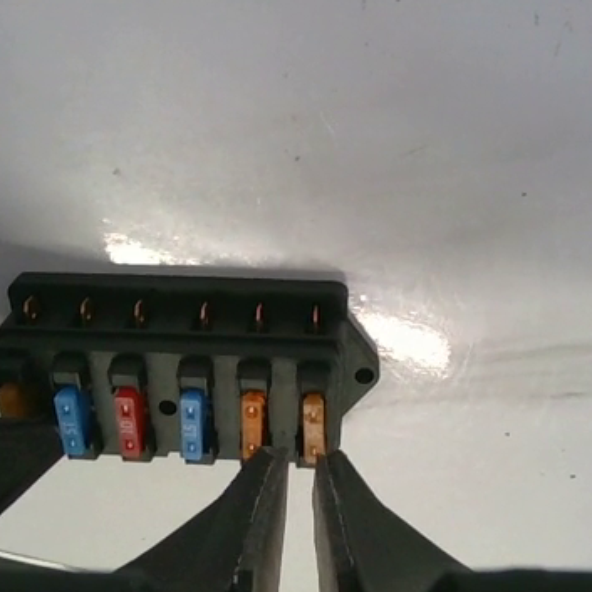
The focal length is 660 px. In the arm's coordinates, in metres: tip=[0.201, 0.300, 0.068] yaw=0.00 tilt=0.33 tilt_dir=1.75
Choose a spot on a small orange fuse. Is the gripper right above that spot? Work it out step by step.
Small orange fuse: at (252, 403)
Where the gripper would land: (296, 396)
Gap right in the image ≈ -0.011 m
Gap up in the image ≈ 0.000 m
Image right, in the arm's axes = (cos(yaw), sin(yaw)) = (cos(0.00), sin(0.00)) = (1.000, 0.000)
Image up, in the arm's axes = (-sin(yaw), cos(yaw)) = (0.000, 1.000)
Move = gap right · image right + gap up · image up = -0.011 · (1.000, 0.000) + 0.000 · (0.000, 1.000) = (-0.011, 0.000) m
Goal = tip + move = (0.201, 0.300) + (-0.011, 0.000) = (0.190, 0.300) m
Distance to move = √((-0.011)² + 0.000²) = 0.011 m
Lined up (within 0.02 m)? 0.011 < 0.02, so yes
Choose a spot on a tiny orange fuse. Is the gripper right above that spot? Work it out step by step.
Tiny orange fuse: at (312, 403)
Where the gripper would land: (296, 396)
Gap right in the image ≈ 0.005 m
Gap up in the image ≈ 0.000 m
Image right, in the arm's axes = (cos(yaw), sin(yaw)) = (cos(0.00), sin(0.00)) = (1.000, 0.000)
Image up, in the arm's axes = (-sin(yaw), cos(yaw)) = (0.000, 1.000)
Move = gap right · image right + gap up · image up = 0.005 · (1.000, 0.000) + 0.000 · (0.000, 1.000) = (0.005, 0.000) m
Goal = tip + move = (0.201, 0.300) + (0.005, 0.000) = (0.206, 0.300) m
Distance to move = √(0.005² + 0.000²) = 0.005 m
Lined up (within 0.02 m)? 0.005 < 0.02, so yes
